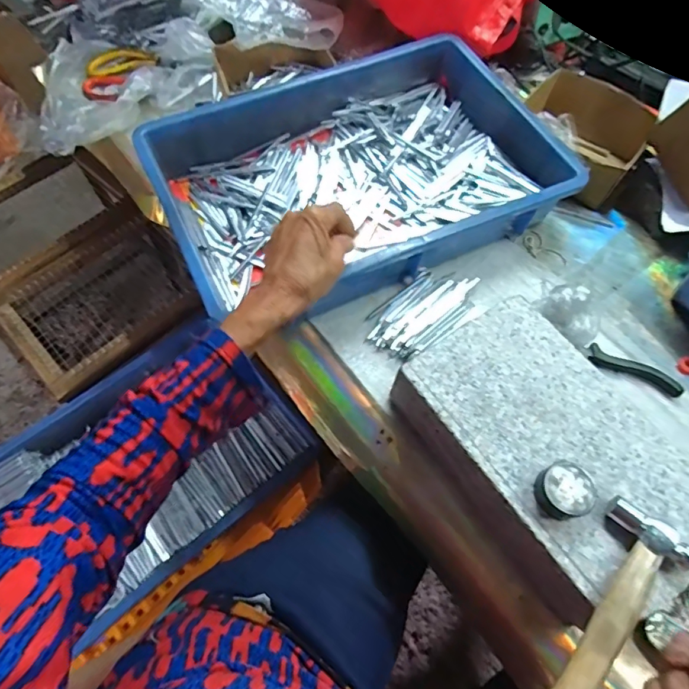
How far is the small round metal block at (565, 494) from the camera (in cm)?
35.0
